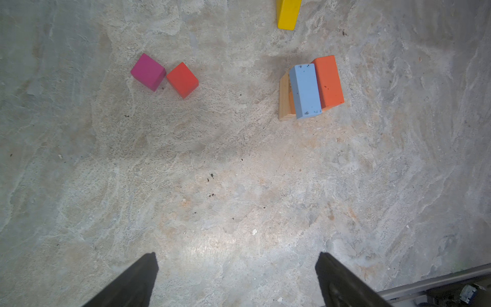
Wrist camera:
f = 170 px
[INFO] the magenta block located at (149, 73) left-right offset from the fingertips: 10.9cm to the left
[INFO] sideways move to the orange block located at (326, 67): 12.0cm to the right
[INFO] offset from gripper axis to the blue block located at (302, 75): 8.6cm to the right; 8.4cm up
[INFO] end effector advance needed to reach the magenta block located at (149, 73): 18.4cm
